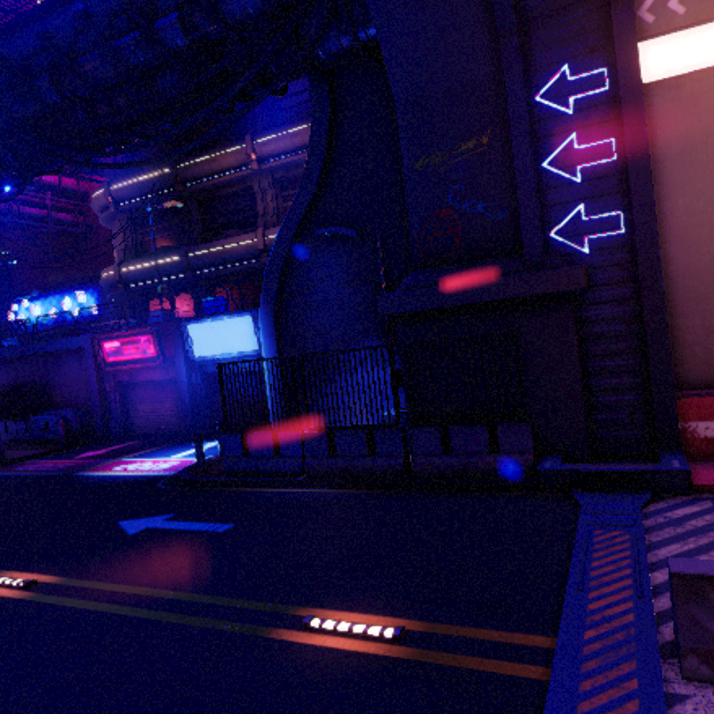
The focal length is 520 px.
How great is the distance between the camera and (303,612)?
252 inches

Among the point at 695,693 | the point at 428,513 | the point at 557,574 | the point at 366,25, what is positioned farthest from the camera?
the point at 366,25

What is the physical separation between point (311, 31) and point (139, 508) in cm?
1214

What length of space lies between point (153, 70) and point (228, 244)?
1215 centimetres

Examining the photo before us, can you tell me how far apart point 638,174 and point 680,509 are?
241 inches

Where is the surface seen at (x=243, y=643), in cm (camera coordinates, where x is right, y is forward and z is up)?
(-123, 593, -316)

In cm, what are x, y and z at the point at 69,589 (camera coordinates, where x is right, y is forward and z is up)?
(-423, 811, -344)

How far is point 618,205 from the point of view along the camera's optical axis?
9.96m

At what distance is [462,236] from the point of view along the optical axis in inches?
453

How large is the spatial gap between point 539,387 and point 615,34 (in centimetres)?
698

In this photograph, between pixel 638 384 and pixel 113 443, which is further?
pixel 113 443

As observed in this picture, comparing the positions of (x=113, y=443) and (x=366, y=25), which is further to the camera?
(x=113, y=443)

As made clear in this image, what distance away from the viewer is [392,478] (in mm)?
11045

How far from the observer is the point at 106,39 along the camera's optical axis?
13.9 meters

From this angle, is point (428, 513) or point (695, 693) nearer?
point (695, 693)

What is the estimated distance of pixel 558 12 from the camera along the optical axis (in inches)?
393

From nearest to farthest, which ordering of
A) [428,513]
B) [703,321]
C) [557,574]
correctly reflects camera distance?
1. [557,574]
2. [428,513]
3. [703,321]

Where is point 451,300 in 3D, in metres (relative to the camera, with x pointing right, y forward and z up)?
(2.06, 11.02, 1.23)

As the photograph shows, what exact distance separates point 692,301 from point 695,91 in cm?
414

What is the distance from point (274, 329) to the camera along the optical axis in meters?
17.3

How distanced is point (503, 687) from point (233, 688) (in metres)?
2.55

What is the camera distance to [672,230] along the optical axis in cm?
1013

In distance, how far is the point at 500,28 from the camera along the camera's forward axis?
10.2 meters
